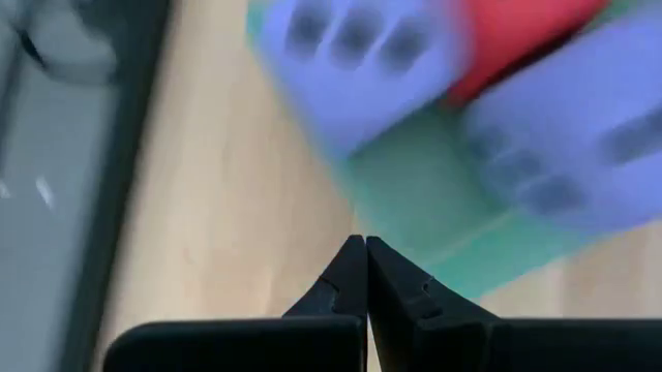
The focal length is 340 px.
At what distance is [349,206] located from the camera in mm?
228

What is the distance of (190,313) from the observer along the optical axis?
23.2cm

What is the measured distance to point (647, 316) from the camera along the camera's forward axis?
20.6cm

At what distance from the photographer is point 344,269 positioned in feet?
0.264

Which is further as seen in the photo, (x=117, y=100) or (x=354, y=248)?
(x=117, y=100)

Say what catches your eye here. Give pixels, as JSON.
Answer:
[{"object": "purple dice", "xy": [352, 62]}]

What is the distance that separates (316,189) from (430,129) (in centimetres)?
8.7

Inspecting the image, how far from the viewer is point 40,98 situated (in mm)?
256

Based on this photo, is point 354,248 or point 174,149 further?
point 174,149

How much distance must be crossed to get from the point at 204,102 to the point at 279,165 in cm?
7.4

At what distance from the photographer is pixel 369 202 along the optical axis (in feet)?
0.745

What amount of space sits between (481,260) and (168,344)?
218mm

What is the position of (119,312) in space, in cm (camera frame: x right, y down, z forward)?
(-15.2, 8.8, 23.6)

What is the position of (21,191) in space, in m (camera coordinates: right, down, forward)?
(-0.238, 0.002, 0.253)

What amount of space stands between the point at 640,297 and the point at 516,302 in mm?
74

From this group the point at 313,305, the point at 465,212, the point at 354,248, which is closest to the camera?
the point at 313,305

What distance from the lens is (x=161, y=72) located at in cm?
24.7

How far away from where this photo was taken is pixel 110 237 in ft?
0.768
